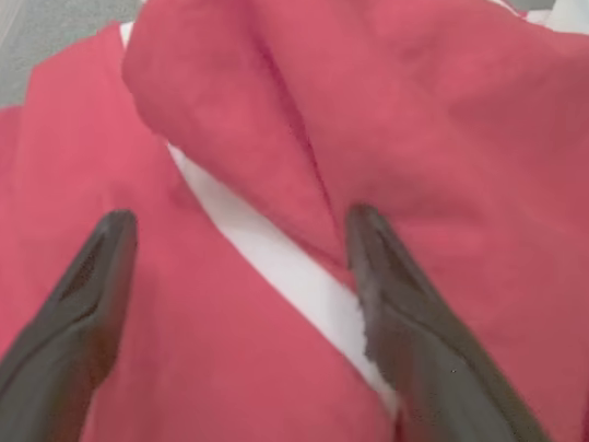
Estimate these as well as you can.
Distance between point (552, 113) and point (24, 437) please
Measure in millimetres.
130 millimetres
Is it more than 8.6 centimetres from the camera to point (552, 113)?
Yes
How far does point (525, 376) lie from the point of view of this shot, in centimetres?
9.6 centimetres
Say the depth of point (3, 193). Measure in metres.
0.154 metres
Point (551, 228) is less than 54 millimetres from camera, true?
No
